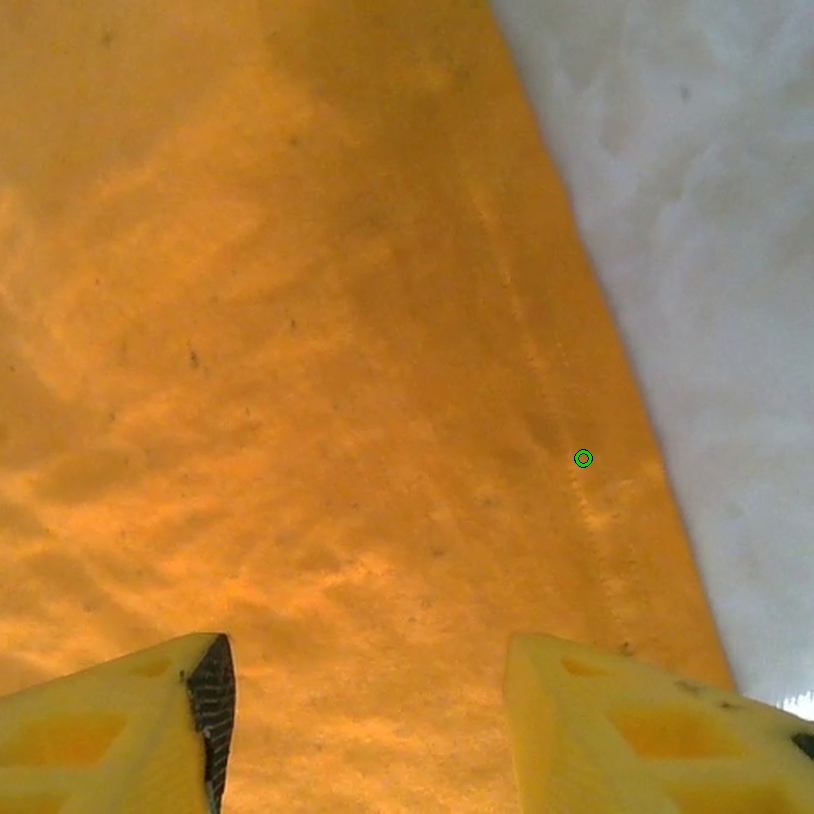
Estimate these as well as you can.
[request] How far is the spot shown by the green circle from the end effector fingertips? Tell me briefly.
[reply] The fingertips are 8.9 cm from the spot shown by the green circle.
